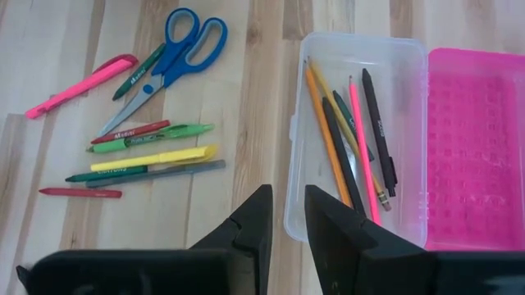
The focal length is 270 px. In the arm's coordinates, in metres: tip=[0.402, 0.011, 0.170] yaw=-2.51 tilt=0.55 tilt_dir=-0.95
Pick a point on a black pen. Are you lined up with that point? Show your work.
Black pen: pixel (385, 159)
Spot straight below the gripper: (271, 199)
Offset right in the picture ≈ 0.120 m
Offset up in the picture ≈ 0.042 m
Picture right, in the arm's axes = (cos(yaw), sin(yaw)) = (cos(-2.51), sin(-2.51)) = (-0.807, -0.590)
Picture up, in the arm's axes = (-sin(yaw), cos(yaw)) = (0.590, -0.807)
Move = offset right × picture right + offset up × picture up = 0.120 × (-0.807, -0.590) + 0.042 × (0.590, -0.807) = (-0.072, -0.105) m
Goal = tip + move = (0.402, 0.011) + (-0.072, -0.105) = (0.330, -0.094) m
Length of the move = √((-0.072)² + (-0.105)²) = 0.127 m
Lined up (within 0.02 m)? 0.127 ≥ 0.02, so no
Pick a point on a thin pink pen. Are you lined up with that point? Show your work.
Thin pink pen: pixel (353, 89)
Spot straight below the gripper: (271, 199)
Offset right in the picture ≈ 0.092 m
Offset up in the picture ≈ 0.122 m
Picture right, in the arm's axes = (cos(yaw), sin(yaw)) = (cos(-2.51), sin(-2.51)) = (-0.807, -0.590)
Picture up, in the arm's axes = (-sin(yaw), cos(yaw)) = (0.590, -0.807)
Move = offset right × picture right + offset up × picture up = 0.092 × (-0.807, -0.590) + 0.122 × (0.590, -0.807) = (-0.002, -0.153) m
Goal = tip + move = (0.402, 0.011) + (-0.002, -0.153) = (0.400, -0.142) m
Length of the move = √((-0.002)² + (-0.153)²) = 0.153 m
Lined up (within 0.02 m)? 0.153 ≥ 0.02, so no
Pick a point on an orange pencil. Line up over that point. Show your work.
Orange pencil: pixel (314, 94)
Spot straight below the gripper: (271, 199)
Offset right in the picture ≈ 0.048 m
Offset up in the picture ≈ 0.116 m
Picture right, in the arm's axes = (cos(yaw), sin(yaw)) = (cos(-2.51), sin(-2.51)) = (-0.807, -0.590)
Picture up, in the arm's axes = (-sin(yaw), cos(yaw)) = (0.590, -0.807)
Move = offset right × picture right + offset up × picture up = 0.048 × (-0.807, -0.590) + 0.116 × (0.590, -0.807) = (0.030, -0.122) m
Goal = tip + move = (0.402, 0.011) + (0.030, -0.122) = (0.432, -0.111) m
Length of the move = √(0.030² + (-0.122)²) = 0.126 m
Lined up before the move (within 0.02 m)? 0.126 ≥ 0.02, so no
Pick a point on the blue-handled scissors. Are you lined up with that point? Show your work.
Blue-handled scissors: pixel (174, 65)
Spot straight below the gripper: (271, 199)
Offset right in the picture ≈ -0.112 m
Offset up in the picture ≈ 0.150 m
Picture right, in the arm's axes = (cos(yaw), sin(yaw)) = (cos(-2.51), sin(-2.51)) = (-0.807, -0.590)
Picture up, in the arm's axes = (-sin(yaw), cos(yaw)) = (0.590, -0.807)
Move = offset right × picture right + offset up × picture up = -0.112 × (-0.807, -0.590) + 0.150 × (0.590, -0.807) = (0.179, -0.055) m
Goal = tip + move = (0.402, 0.011) + (0.179, -0.055) = (0.581, -0.044) m
Length of the move = √(0.179² + (-0.055)²) = 0.187 m
Lined up (within 0.02 m)? 0.187 ≥ 0.02, so no
